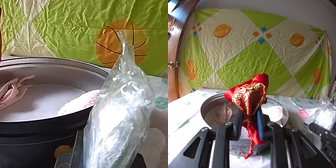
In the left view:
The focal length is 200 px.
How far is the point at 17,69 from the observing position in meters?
0.398

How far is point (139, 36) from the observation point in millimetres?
491

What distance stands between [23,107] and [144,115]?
28.3 cm

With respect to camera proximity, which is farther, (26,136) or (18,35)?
(18,35)

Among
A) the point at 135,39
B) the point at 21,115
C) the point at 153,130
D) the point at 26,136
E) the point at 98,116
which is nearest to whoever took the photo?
the point at 98,116

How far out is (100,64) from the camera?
0.572 meters

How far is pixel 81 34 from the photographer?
21.98 inches

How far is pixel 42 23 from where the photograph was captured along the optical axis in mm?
598

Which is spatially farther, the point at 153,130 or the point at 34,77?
the point at 34,77

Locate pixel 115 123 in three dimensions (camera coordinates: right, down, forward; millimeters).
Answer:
(12, 16, 77)

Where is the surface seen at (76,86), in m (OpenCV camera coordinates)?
(-0.017, 0.006, 0.408)

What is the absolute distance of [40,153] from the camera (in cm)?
18.2

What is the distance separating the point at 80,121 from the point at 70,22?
1.398 feet

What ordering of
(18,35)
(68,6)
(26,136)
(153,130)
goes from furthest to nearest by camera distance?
(18,35) → (68,6) → (153,130) → (26,136)

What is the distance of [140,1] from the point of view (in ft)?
1.492

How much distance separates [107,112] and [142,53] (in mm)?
460

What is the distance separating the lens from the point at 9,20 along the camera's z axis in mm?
649

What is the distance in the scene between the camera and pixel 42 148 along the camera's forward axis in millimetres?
181

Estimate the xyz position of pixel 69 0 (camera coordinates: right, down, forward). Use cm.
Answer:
(-4.4, -24.2, 53.4)

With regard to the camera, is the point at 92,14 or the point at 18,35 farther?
the point at 18,35

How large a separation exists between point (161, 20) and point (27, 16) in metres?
0.424

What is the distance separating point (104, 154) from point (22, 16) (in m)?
0.642

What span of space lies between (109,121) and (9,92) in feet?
0.939
